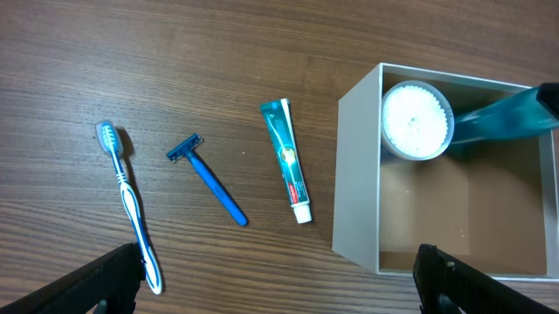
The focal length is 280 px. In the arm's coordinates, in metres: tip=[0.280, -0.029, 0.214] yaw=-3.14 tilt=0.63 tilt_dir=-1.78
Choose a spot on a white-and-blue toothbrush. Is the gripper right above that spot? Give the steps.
White-and-blue toothbrush: at (107, 135)
Spot straight below the gripper: (247, 219)
Gap right in the picture ~ -0.145 m
Gap up in the picture ~ 0.083 m
Picture right, in the arm's axes = (cos(yaw), sin(yaw)) = (cos(-3.14), sin(-3.14)) = (-1.000, -0.002)
Picture up, in the arm's axes = (-sin(yaw), cos(yaw)) = (0.002, -1.000)
Move = gap right * picture right + gap up * picture up = -0.145 * (-1.000, -0.002) + 0.083 * (0.002, -1.000) = (0.145, -0.083) m
Goal = tip + move = (0.280, -0.029) + (0.145, -0.083) = (0.425, -0.112) m
Length of the move = sqrt(0.145**2 + (-0.083)**2) = 0.167 m
Lined up (within 0.02 m)? 0.167 >= 0.02, so no
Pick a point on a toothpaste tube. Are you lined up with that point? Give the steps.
Toothpaste tube: at (274, 109)
Spot straight below the gripper: (247, 219)
Gap right in the picture ~ 0.027 m
Gap up in the picture ~ 0.126 m
Picture right, in the arm's axes = (cos(yaw), sin(yaw)) = (cos(-3.14), sin(-3.14)) = (-1.000, -0.002)
Picture up, in the arm's axes = (-sin(yaw), cos(yaw)) = (0.002, -1.000)
Move = gap right * picture right + gap up * picture up = 0.027 * (-1.000, -0.002) + 0.126 * (0.002, -1.000) = (-0.027, -0.126) m
Goal = tip + move = (0.280, -0.029) + (-0.027, -0.126) = (0.253, -0.155) m
Length of the move = sqrt((-0.027)**2 + (-0.126)**2) = 0.129 m
Lined up (within 0.02 m)? 0.129 >= 0.02, so no
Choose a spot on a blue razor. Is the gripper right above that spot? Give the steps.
Blue razor: at (183, 149)
Spot straight below the gripper: (247, 219)
Gap right in the picture ~ -0.072 m
Gap up in the picture ~ 0.074 m
Picture right, in the arm's axes = (cos(yaw), sin(yaw)) = (cos(-3.14), sin(-3.14)) = (-1.000, -0.002)
Picture up, in the arm's axes = (-sin(yaw), cos(yaw)) = (0.002, -1.000)
Move = gap right * picture right + gap up * picture up = -0.072 * (-1.000, -0.002) + 0.074 * (0.002, -1.000) = (0.072, -0.074) m
Goal = tip + move = (0.280, -0.029) + (0.072, -0.074) = (0.352, -0.103) m
Length of the move = sqrt(0.072**2 + (-0.074)**2) = 0.103 m
Lined up (within 0.02 m)? 0.103 >= 0.02, so no
